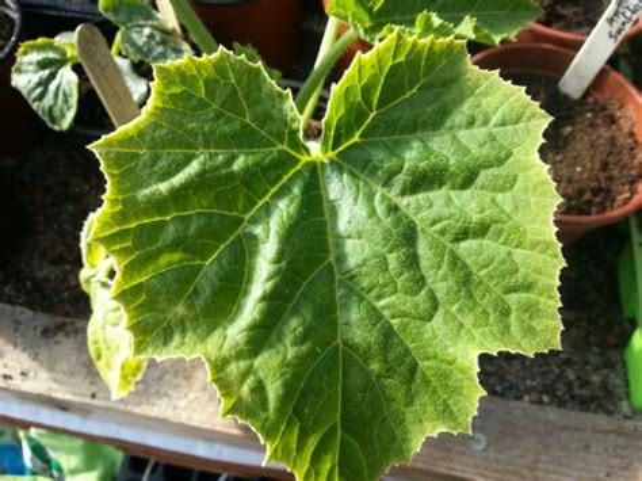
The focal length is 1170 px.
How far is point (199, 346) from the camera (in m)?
0.45
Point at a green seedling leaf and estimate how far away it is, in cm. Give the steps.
Location: (107, 323)
Opposite edges: (87, 221), (123, 394)
Span in the image = sqrt((123 - 87)^2 + (394 - 221)^2) = 177 px
Physical span: about 8.3 cm
Depth = focal length * physical span / span in the image = 1170 * 8.3 / 177 = 54.9 cm
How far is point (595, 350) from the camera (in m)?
0.62
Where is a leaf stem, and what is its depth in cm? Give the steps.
Location: (323, 67)
Opposite edges: (304, 123), (339, 21)
Span in the image = sqrt((339 - 304)^2 + (123 - 21)^2) = 108 px
Physical span: about 5.1 cm
Depth = focal length * physical span / span in the image = 1170 * 5.1 / 108 = 55.2 cm
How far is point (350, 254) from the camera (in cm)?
46.1
